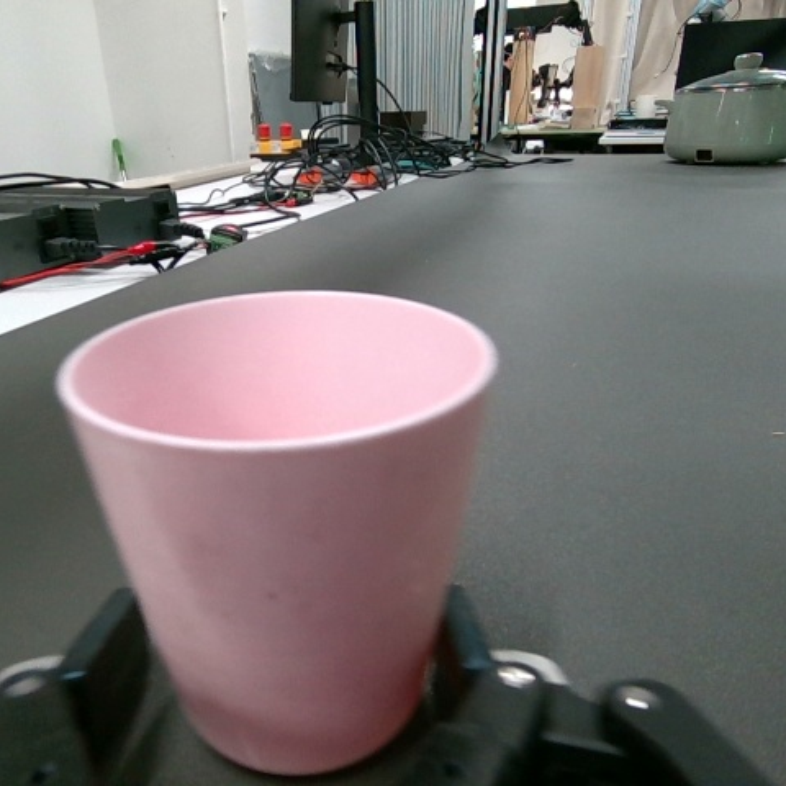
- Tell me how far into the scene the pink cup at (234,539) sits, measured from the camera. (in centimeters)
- The depth of the pink cup at (234,539) is 9.1 centimeters.
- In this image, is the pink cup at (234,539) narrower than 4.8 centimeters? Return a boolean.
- False
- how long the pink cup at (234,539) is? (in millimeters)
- The estimate for the length of the pink cup at (234,539) is 98 millimeters.
